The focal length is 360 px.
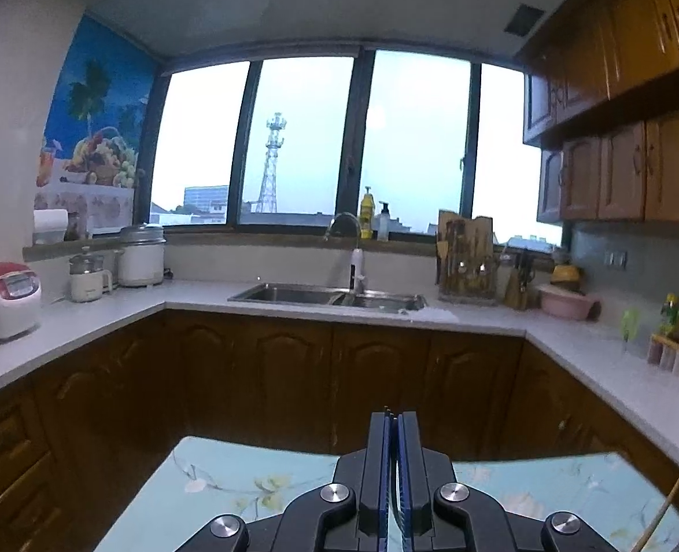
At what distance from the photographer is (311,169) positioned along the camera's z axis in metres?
1.912

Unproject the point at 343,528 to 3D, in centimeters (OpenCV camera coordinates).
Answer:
(-0.1, 5.3, 6.5)

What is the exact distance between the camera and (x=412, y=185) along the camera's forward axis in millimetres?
1810

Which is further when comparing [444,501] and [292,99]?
[292,99]

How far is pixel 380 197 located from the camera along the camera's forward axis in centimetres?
184.0

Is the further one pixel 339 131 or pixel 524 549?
pixel 339 131

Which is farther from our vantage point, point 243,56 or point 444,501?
point 243,56

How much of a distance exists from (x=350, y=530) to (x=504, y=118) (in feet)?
6.736

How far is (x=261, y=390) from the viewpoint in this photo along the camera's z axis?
48.35 inches

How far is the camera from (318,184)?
191.1cm

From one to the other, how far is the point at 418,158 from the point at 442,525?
1.898 metres

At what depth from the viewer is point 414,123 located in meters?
1.803

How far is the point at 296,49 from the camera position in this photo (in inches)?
66.70

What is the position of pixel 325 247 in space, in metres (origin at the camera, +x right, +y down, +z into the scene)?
(-0.065, -0.132, 1.737)

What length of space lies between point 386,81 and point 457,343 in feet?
4.802

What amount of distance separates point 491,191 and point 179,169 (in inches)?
66.71

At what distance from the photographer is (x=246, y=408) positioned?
1.240 m
